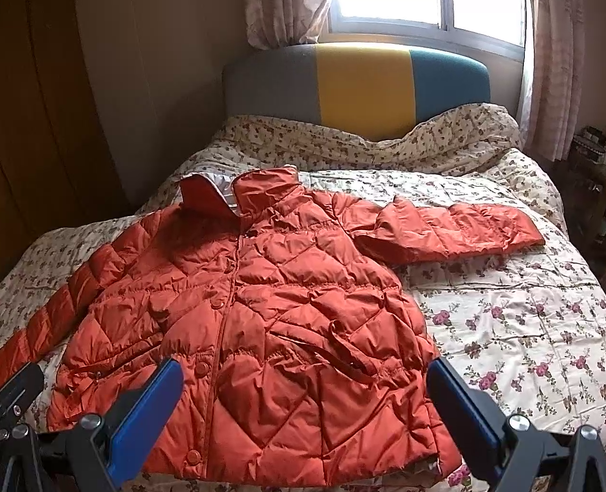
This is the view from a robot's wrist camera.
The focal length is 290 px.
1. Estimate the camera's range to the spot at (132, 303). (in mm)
About 365 mm
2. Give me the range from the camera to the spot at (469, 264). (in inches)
About 18.7 in
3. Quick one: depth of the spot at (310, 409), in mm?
About 256 mm
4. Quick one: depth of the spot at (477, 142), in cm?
About 104.6 cm
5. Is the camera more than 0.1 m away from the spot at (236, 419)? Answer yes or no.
Yes
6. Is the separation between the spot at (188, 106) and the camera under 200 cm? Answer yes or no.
Yes
